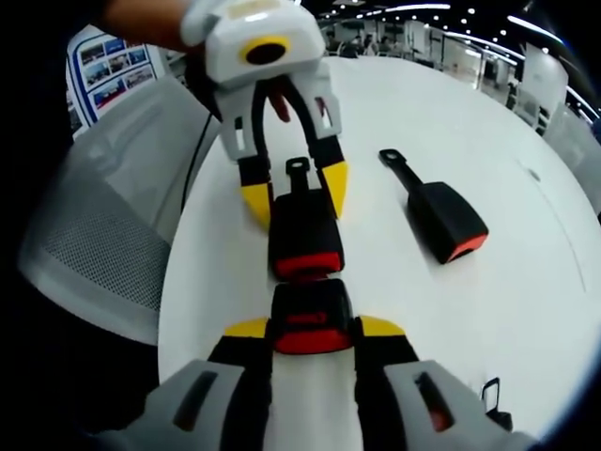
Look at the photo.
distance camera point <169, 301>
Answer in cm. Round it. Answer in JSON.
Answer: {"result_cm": 15}
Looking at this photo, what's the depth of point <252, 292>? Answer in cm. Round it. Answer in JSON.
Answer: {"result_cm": 15}
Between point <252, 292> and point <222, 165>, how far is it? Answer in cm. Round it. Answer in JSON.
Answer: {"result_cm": 20}
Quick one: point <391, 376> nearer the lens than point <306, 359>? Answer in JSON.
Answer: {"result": true}
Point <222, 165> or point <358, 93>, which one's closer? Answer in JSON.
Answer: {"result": "point <222, 165>"}
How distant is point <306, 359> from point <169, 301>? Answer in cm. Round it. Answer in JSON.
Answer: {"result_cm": 14}
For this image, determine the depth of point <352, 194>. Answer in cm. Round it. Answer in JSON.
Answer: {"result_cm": 19}
